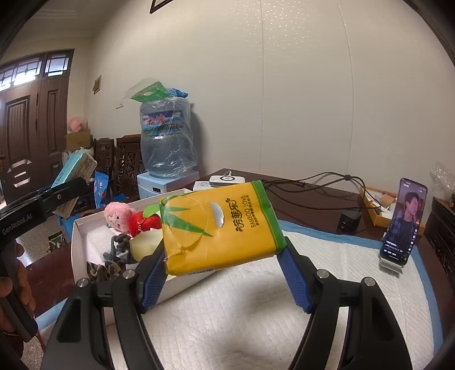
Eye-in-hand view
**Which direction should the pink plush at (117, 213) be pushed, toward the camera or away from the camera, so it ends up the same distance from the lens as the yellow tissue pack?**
toward the camera

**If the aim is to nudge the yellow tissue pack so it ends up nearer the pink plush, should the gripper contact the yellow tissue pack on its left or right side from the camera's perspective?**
right

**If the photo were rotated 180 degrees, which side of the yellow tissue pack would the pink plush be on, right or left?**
right

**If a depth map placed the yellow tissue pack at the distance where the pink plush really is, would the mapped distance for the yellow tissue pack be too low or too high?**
too high

